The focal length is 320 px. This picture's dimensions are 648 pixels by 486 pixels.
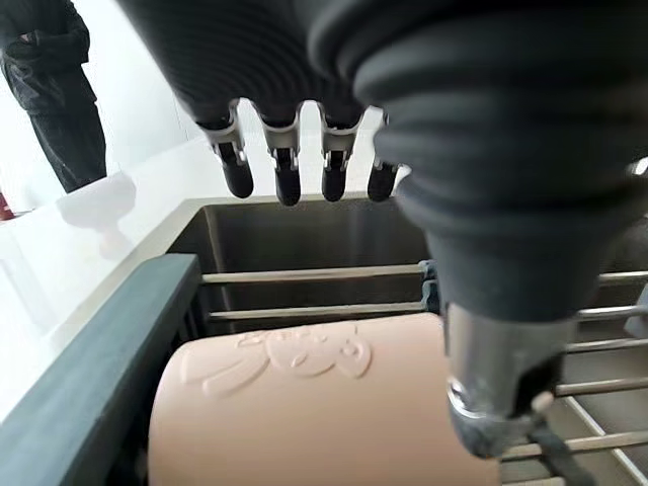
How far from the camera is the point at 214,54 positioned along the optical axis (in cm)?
7.9

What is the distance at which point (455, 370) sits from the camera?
0.071m

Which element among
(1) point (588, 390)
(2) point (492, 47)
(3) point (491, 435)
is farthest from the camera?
(1) point (588, 390)

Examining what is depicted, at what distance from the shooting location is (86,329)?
0.119m

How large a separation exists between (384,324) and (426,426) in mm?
39

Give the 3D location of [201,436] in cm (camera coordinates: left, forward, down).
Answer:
(3.8, 9.5, 5.2)

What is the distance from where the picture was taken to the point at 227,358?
0.367ft

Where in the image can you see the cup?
(303, 404)

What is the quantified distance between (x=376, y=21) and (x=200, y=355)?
0.109m

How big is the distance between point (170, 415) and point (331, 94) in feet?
0.368

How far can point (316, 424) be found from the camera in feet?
0.318

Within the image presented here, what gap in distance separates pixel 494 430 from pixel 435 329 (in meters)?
0.050

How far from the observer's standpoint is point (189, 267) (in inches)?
6.54

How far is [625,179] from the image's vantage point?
4.5 centimetres

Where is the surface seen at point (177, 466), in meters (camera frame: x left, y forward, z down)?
(0.044, 0.092, 0.059)

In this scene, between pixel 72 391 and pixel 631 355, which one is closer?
pixel 72 391

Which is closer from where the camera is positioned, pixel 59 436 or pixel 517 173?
pixel 517 173

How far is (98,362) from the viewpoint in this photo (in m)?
0.105
